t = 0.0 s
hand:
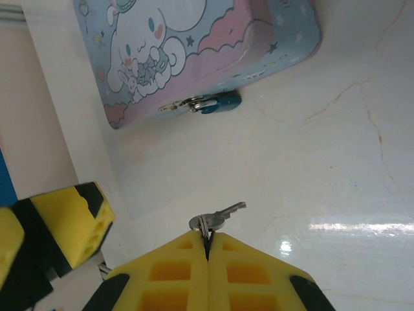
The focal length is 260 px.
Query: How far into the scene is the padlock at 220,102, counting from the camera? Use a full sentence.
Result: The range from the camera to the padlock at 220,102 is 196 millimeters.
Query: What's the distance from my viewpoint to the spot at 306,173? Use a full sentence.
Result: The camera is separated from the spot at 306,173 by 185 millimeters.
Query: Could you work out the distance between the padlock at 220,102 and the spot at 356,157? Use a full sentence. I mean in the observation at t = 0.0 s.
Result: The 3D distance between the padlock at 220,102 and the spot at 356,157 comes to 101 millimeters.
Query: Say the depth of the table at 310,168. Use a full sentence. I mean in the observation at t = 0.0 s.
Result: Looking through the camera, the table at 310,168 is about 181 millimeters away.
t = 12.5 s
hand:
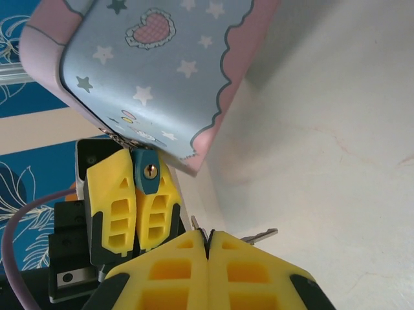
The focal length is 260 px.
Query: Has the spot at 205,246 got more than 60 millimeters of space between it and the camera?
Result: Yes.
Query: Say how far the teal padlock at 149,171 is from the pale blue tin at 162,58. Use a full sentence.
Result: The teal padlock at 149,171 and the pale blue tin at 162,58 sit about 68 millimeters from each other.
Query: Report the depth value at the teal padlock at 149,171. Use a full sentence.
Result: The teal padlock at 149,171 has a depth from the camera of 148 millimeters.
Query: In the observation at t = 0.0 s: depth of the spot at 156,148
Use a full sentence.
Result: The distance from the camera to the spot at 156,148 is 329 millimeters.
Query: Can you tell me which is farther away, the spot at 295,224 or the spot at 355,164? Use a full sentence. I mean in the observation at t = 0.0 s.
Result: Depth comparison of the spot at 295,224 and the spot at 355,164: the farther is the spot at 295,224.
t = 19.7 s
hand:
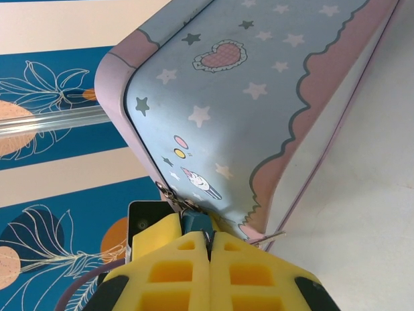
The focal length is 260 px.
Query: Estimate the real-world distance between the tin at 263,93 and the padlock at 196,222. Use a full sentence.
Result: The segment joining the tin at 263,93 and the padlock at 196,222 has a length of 68 millimeters.
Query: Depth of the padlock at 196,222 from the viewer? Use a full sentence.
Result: The padlock at 196,222 is at a depth of 123 millimeters.
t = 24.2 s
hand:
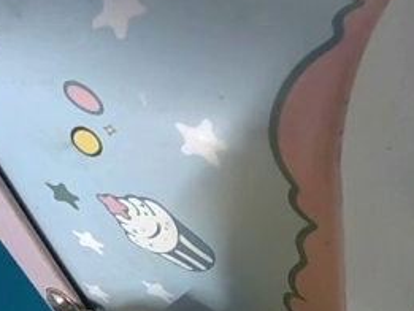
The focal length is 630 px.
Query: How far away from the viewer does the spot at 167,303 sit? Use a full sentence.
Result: From the lens, the spot at 167,303 is about 106 millimeters away.
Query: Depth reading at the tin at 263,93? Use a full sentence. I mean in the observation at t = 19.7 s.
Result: The photo places the tin at 263,93 at a depth of 86 millimeters.
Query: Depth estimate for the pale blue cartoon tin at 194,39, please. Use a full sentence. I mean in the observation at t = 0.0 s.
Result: The distance from the camera to the pale blue cartoon tin at 194,39 is 130 millimeters.
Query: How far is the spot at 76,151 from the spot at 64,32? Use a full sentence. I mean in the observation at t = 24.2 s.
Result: Between the spot at 76,151 and the spot at 64,32, the distance is 18 millimeters.
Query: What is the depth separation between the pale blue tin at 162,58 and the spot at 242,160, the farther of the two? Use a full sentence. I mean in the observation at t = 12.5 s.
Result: Along the optical axis, the spot at 242,160 is offset behind the pale blue tin at 162,58 by 217 millimeters.
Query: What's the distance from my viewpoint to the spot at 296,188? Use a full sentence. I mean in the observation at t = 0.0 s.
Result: From where the picture was taken, the spot at 296,188 is about 193 millimeters away.
